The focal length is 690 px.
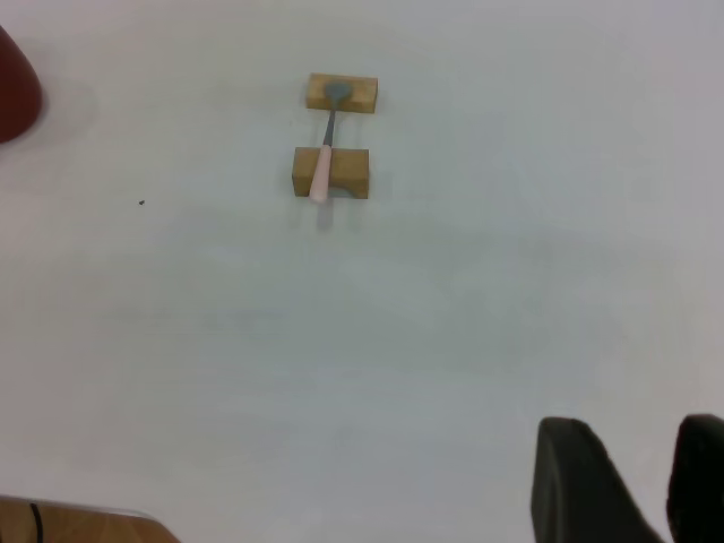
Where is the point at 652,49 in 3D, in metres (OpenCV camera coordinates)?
(0.280, -0.216, 0.656)

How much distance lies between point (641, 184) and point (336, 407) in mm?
317

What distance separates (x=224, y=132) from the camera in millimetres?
602

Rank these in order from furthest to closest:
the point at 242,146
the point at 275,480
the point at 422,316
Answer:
the point at 242,146 → the point at 422,316 → the point at 275,480

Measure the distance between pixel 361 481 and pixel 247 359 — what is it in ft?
0.392

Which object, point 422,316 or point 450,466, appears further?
point 422,316

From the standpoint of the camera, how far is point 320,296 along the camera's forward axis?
524 millimetres

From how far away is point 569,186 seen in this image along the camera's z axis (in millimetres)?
576

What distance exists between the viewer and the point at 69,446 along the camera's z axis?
467 millimetres

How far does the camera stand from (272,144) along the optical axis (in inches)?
23.50

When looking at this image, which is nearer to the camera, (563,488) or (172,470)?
(563,488)

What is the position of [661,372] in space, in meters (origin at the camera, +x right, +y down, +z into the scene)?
(0.218, 0.068, 0.496)

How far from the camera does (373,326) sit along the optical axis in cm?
51.2

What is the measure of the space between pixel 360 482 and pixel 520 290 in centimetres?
19.0

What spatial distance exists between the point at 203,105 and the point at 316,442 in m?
0.324

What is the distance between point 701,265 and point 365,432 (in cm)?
29.4

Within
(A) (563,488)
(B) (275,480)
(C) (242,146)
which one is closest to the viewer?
(A) (563,488)

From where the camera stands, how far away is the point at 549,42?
659mm

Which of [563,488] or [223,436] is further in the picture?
[223,436]

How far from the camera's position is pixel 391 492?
45.3 cm

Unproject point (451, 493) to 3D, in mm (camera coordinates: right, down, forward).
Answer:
(63, 142, 453)

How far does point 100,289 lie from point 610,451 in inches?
15.19

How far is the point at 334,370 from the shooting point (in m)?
0.495
